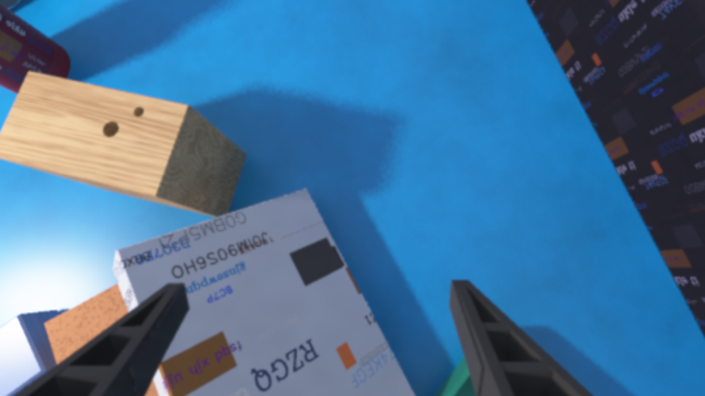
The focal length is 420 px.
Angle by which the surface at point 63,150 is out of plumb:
90 deg
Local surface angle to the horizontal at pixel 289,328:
38 deg
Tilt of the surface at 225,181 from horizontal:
90 deg
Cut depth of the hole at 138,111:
0.003 m
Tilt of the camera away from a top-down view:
11 deg
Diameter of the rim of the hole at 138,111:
0.005 m
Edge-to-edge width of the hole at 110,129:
0.007 m
